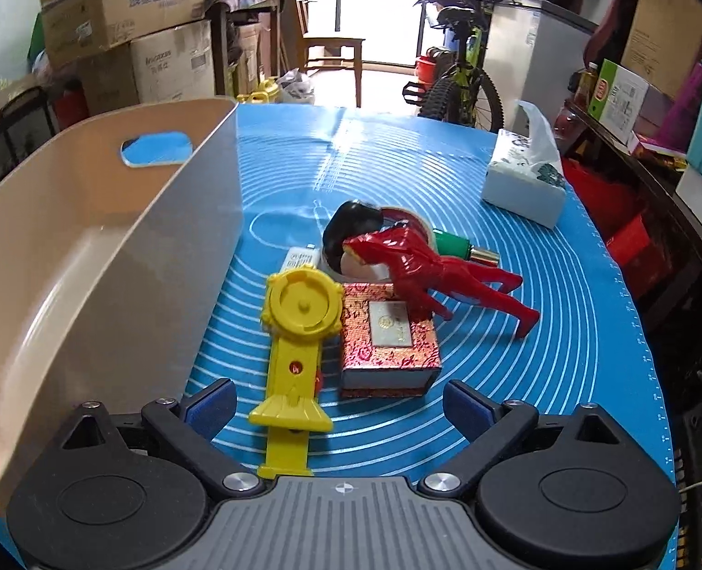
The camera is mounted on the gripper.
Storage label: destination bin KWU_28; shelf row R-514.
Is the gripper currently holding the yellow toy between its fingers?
No, it is not.
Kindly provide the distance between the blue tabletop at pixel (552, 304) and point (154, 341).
29.1 cm
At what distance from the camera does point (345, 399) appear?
19.5 cm
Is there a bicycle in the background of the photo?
Yes, a bicycle is visible in the background.
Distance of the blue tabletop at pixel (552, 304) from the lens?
25.8 cm
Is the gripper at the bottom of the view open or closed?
It is open.
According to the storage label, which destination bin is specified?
Bin KWU_28
